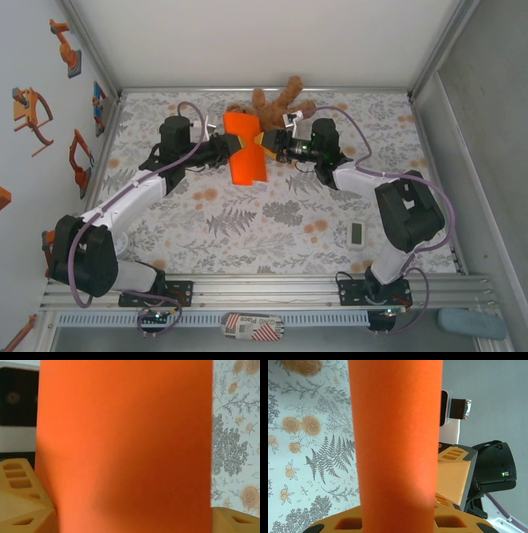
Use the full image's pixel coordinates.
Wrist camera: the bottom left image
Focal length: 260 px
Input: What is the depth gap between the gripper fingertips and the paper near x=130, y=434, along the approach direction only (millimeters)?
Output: approximately 8 mm
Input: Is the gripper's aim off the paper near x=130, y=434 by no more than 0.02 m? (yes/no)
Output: no
